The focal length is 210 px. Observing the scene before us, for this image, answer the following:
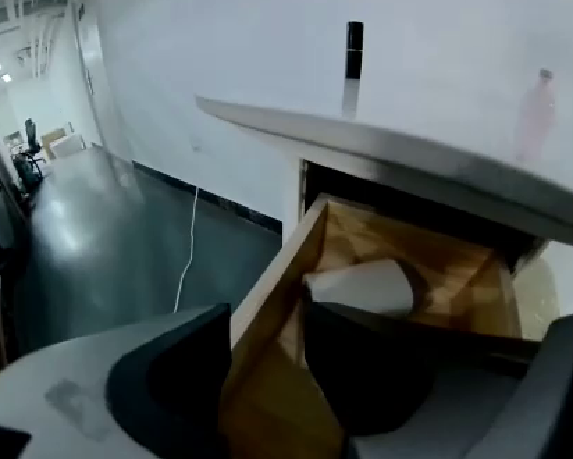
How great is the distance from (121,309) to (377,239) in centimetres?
102.5

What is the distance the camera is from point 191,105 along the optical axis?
887mm

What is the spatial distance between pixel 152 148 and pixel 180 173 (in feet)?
1.219

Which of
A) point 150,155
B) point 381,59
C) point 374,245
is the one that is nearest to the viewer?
point 374,245

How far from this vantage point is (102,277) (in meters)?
0.851

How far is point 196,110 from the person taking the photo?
2.931 feet

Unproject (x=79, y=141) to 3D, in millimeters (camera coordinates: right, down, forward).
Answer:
(-3572, -1447, 2445)

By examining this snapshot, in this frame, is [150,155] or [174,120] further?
[150,155]

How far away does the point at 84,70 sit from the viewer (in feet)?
4.450

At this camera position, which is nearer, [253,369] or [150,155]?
[253,369]

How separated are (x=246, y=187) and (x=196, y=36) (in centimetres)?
75.0

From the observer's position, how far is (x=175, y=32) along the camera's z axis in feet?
2.152

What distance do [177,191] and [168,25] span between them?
3.475 ft

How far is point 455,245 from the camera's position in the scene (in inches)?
7.68

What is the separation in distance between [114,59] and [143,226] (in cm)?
135.8

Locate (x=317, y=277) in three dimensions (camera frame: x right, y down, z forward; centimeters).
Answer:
(3.0, 4.6, 20.3)

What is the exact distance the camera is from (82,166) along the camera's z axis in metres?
1.868

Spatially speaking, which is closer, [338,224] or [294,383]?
[294,383]

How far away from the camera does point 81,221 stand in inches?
45.12

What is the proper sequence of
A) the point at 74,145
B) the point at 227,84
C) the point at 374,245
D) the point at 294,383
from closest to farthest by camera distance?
the point at 294,383, the point at 374,245, the point at 227,84, the point at 74,145

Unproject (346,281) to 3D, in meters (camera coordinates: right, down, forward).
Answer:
(0.057, 0.050, 0.197)

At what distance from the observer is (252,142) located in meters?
0.843

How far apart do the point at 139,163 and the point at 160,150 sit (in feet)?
1.845
